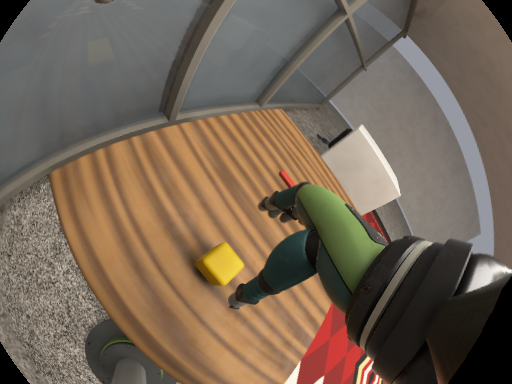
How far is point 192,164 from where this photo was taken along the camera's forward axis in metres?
0.40

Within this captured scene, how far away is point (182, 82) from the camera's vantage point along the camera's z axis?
89.7 centimetres

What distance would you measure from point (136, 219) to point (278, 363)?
0.44 metres

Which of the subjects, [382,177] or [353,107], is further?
[353,107]

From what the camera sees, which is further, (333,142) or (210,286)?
(333,142)

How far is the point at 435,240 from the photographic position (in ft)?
16.55

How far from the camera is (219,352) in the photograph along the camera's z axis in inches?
9.32

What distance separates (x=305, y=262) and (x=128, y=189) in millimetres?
345

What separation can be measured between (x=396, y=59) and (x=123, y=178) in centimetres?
785.4

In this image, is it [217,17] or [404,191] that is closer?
[217,17]

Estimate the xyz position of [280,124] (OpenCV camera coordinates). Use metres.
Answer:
(0.107, -0.296, 0.740)

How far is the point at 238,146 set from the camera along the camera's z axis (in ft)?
1.71

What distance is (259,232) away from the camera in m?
0.42

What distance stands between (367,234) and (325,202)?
0.113 feet

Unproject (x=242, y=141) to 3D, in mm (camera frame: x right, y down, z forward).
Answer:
(-42, -158, 542)

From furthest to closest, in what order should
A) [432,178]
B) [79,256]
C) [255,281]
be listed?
1. [432,178]
2. [79,256]
3. [255,281]

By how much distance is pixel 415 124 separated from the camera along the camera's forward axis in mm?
4346

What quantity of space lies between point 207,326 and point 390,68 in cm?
777.1

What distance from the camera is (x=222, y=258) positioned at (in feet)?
0.92

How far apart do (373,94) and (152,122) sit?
23.298ft

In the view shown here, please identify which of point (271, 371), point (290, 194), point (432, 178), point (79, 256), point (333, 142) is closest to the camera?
point (290, 194)

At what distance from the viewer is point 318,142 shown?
9.466 ft

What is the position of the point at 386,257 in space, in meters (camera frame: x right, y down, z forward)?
(0.050, 0.025, 0.053)
